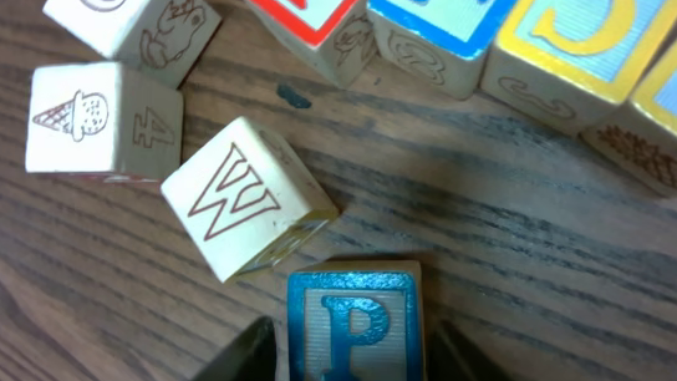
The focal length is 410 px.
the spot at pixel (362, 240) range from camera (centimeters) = 12
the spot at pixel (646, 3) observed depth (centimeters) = 8
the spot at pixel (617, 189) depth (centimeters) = 11
